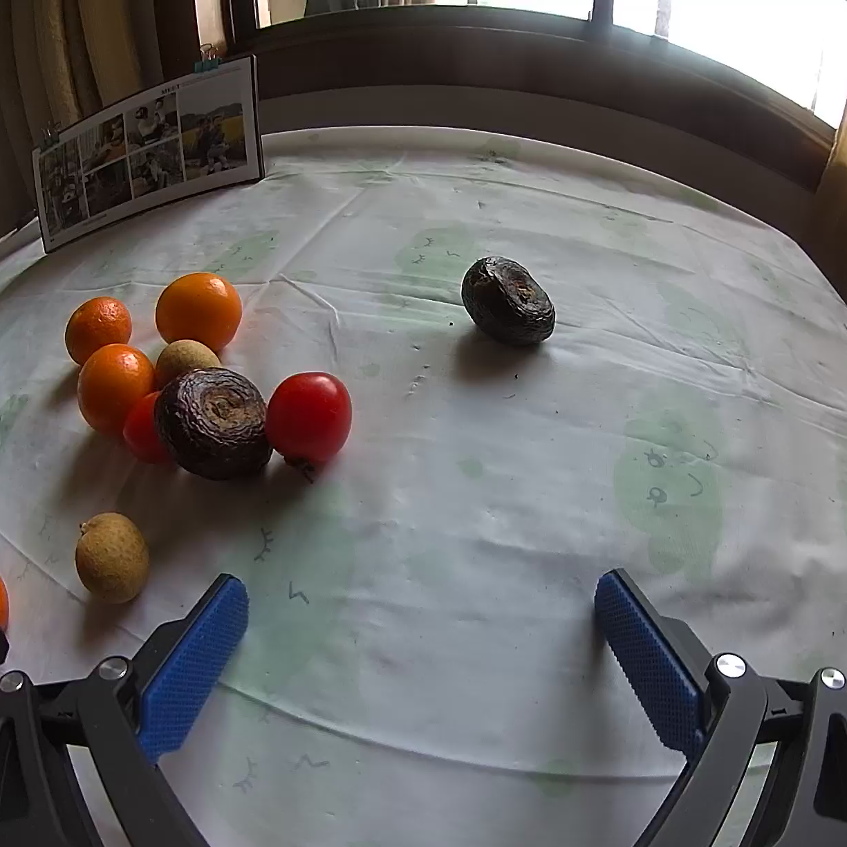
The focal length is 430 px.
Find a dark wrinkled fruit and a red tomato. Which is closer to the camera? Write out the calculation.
Dark wrinkled fruit: at (507, 304), depth ≈ 15.4 cm
Red tomato: at (308, 422), depth ≈ 12.3 cm
Compare the depths: 12.3 < 15.4
Answer: red tomato
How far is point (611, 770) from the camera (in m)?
0.08
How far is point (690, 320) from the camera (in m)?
0.19
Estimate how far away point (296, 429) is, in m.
0.12
